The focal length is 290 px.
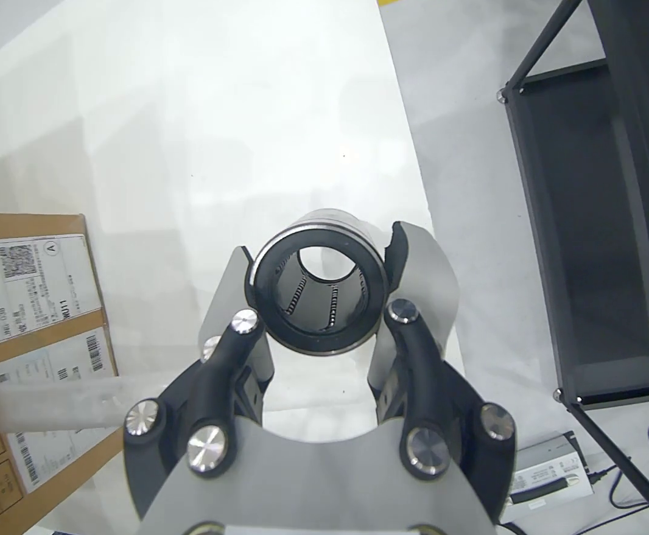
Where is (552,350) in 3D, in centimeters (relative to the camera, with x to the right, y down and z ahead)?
(61.2, 22.5, 75.2)

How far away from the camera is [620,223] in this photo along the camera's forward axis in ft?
2.057

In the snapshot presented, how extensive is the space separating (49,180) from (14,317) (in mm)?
143

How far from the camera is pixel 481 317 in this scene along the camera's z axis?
787 mm

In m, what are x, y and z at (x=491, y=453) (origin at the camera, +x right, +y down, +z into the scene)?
(0.039, 0.043, 0.067)

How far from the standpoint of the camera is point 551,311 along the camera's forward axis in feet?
2.307

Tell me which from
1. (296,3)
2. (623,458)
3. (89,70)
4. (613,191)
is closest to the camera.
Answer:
(296,3)

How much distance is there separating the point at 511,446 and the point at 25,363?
1.023 ft

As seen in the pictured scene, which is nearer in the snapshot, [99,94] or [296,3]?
[296,3]

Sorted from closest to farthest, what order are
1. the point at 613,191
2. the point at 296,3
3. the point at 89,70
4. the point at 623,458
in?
the point at 296,3 < the point at 89,70 < the point at 623,458 < the point at 613,191

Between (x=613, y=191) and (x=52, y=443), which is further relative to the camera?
(x=613, y=191)

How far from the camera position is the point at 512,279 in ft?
2.474

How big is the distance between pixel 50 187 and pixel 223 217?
197 millimetres

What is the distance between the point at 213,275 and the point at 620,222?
2.933 feet

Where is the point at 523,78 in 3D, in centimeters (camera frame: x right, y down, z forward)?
(46.1, -43.7, 60.4)

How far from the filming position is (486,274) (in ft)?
2.523

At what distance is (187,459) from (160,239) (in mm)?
235

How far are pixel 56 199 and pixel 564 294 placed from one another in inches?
37.91

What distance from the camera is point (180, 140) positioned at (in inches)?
9.21

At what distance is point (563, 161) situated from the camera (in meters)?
0.645

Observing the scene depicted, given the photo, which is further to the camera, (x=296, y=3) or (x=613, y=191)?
(x=613, y=191)

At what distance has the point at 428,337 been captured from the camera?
81 millimetres

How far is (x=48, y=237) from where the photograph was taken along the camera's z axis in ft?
0.794
